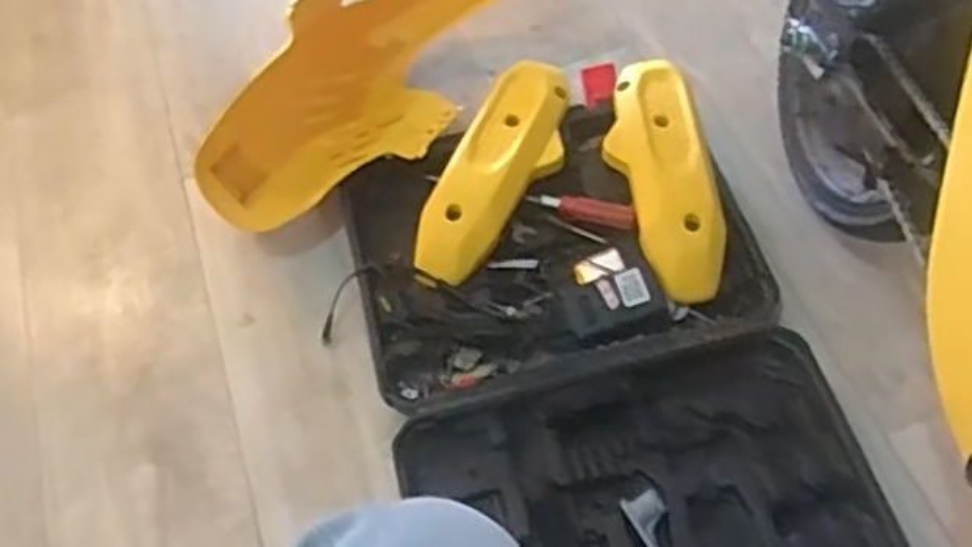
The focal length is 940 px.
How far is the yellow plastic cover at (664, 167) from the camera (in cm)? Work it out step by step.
Edges: (628, 65), (701, 302)
Physical size ≈ 27.1 cm
Size in pixels = √((701 - 628)² + (302 - 65)²) = 248 px
Distance from the camera = focal length × physical size / size in pixels = 940 × 27.1 / 248 = 102.7 cm
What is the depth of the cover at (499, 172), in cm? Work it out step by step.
Edges: (560, 68), (433, 278)
Physical size ≈ 27.5 cm
Size in pixels = √((560 - 433)² + (278 - 68)²) = 245 px
Distance from the camera = focal length × physical size / size in pixels = 940 × 27.5 / 245 = 105.5 cm
